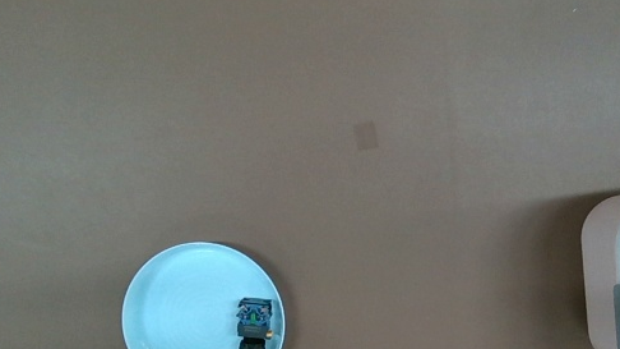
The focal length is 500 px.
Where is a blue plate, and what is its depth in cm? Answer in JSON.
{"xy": [179, 321], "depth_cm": 57.0}
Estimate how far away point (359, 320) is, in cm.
57.2
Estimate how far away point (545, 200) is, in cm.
55.6
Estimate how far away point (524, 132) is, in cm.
54.7
